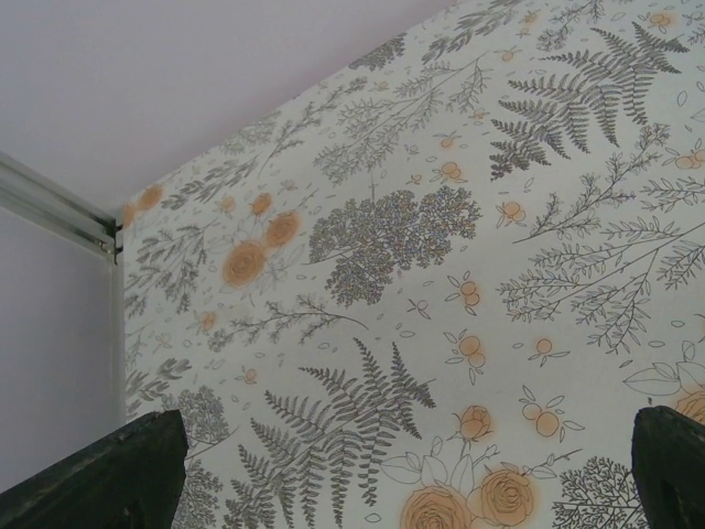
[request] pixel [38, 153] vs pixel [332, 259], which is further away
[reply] pixel [38, 153]
